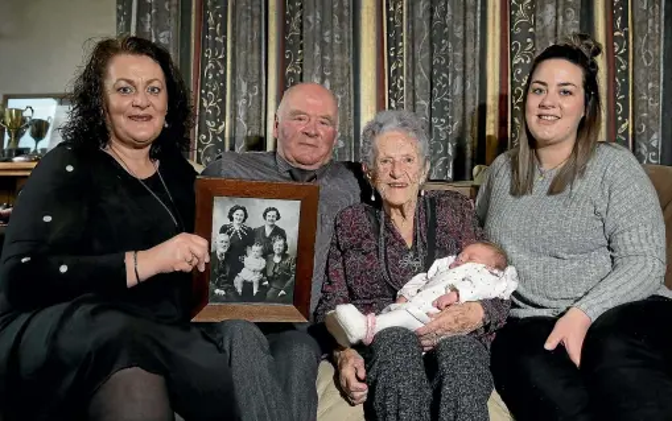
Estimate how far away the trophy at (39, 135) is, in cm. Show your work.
Edges: (36, 118), (36, 154)
True size ≈ 16.2 cm
Size in the image = 154 − 118 = 36 px
Focal length ≈ 640 px
Depth = focal length × true size ÷ size in the image = 640 × 16.2 ÷ 36 = 288.0 cm
